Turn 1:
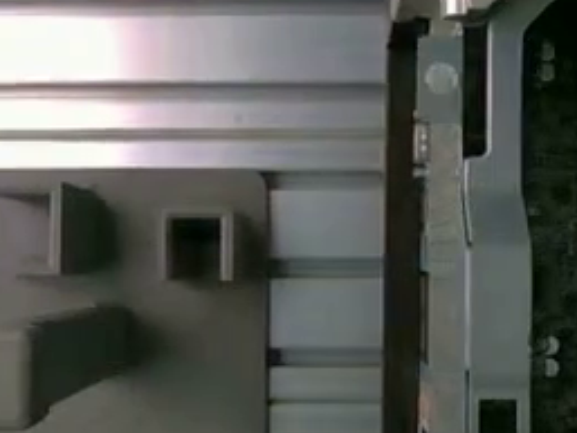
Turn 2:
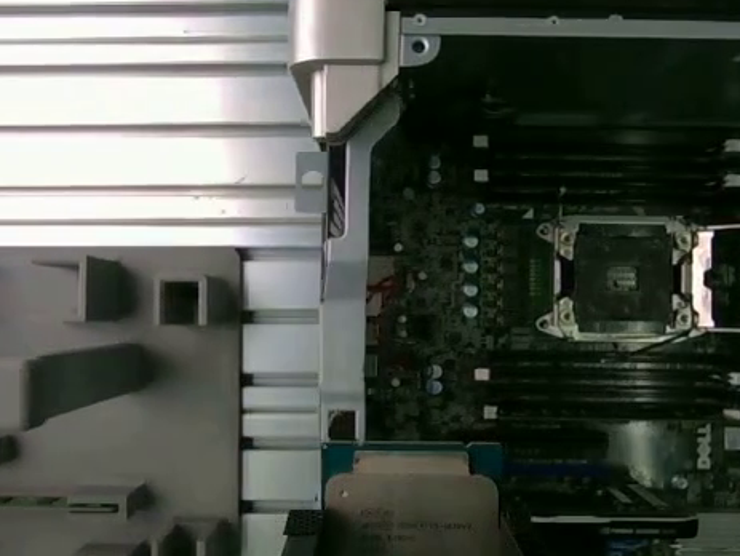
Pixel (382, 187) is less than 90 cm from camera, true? Yes
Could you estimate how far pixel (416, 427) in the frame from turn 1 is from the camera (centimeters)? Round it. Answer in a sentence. The camera is separated from pixel (416, 427) in the frame from turn 1 by 38 cm.
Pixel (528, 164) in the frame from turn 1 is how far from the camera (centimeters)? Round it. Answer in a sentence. Judging by eye, pixel (528, 164) in the frame from turn 1 is 38 cm from the camera.
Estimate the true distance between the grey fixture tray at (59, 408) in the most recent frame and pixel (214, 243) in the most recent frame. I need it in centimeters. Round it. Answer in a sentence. Taking depth into account, the grey fixture tray at (59, 408) in the most recent frame and pixel (214, 243) in the most recent frame are 15 cm apart.
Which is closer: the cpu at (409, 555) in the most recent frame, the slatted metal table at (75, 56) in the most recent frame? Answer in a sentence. Of the slatted metal table at (75, 56) in the most recent frame and the cpu at (409, 555) in the most recent frame, the one nearer the lens is the cpu.
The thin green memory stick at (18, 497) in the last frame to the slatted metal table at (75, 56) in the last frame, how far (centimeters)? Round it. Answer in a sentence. As the crow flies, the thin green memory stick at (18, 497) in the last frame to the slatted metal table at (75, 56) in the last frame is 28 cm.
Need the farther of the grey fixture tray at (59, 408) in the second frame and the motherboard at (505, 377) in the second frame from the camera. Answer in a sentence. Of the grey fixture tray at (59, 408) in the second frame and the motherboard at (505, 377) in the second frame, the more remote from the camera is the motherboard.
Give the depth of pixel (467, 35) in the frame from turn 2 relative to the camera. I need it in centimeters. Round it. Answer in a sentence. Seen from the camera, pixel (467, 35) in the frame from turn 2 lies at a depth of 24 cm.
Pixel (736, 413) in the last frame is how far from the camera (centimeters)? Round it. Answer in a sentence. Pixel (736, 413) in the last frame sits 36 cm from the camera.
